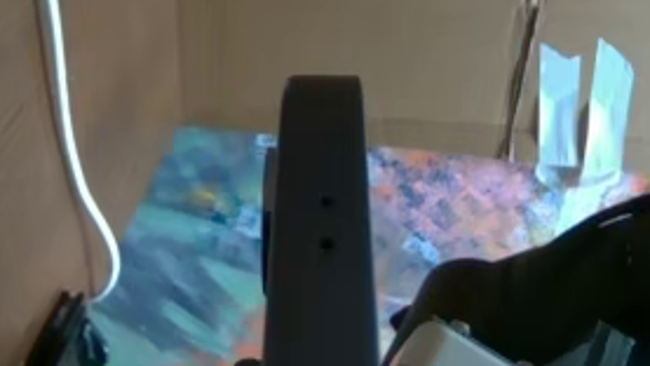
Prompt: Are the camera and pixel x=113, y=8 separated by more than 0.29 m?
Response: Yes

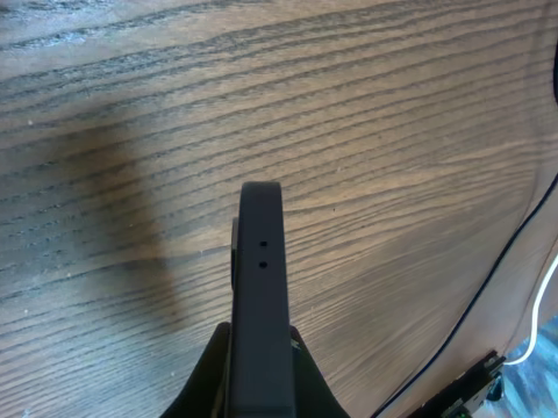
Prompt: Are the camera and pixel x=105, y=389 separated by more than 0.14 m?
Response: Yes

